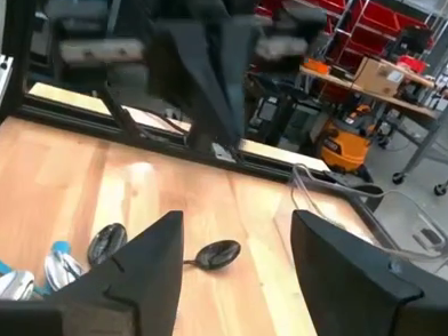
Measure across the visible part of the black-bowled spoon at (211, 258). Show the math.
Physical size ~ 6.6 cm
Edges: (196, 266), (239, 244)
Size in the image = sqrt((239 - 196)**2 + (266 - 244)**2) = 48 px
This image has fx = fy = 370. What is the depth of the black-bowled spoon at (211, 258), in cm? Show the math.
Distance from the camera = focal length * physical size / size in the image = 370 * 6.6 / 48 = 50.9 cm
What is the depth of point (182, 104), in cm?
23.9
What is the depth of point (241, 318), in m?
0.441
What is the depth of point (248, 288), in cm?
48.8
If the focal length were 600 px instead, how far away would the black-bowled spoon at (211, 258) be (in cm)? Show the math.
Distance from the camera = focal length * physical size / size in the image = 600 * 6.6 / 48 = 82.5 cm
